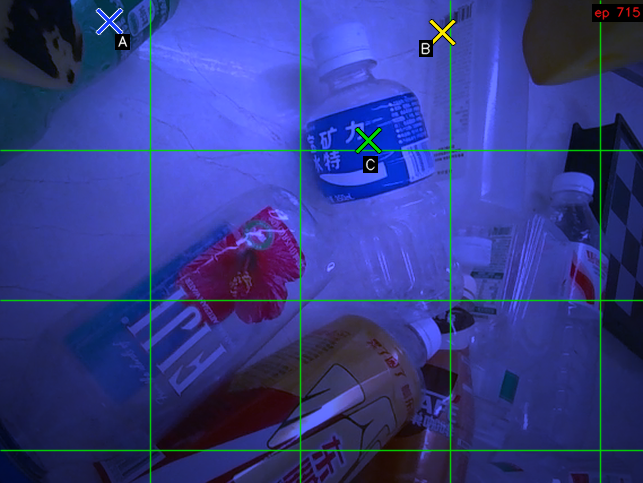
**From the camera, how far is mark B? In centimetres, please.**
It's about 31.3 cm away.

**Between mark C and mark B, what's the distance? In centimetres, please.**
The distance is about 15.2 cm.

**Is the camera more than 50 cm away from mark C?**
Nope.

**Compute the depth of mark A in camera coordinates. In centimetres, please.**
Maybe 14.8 cm.

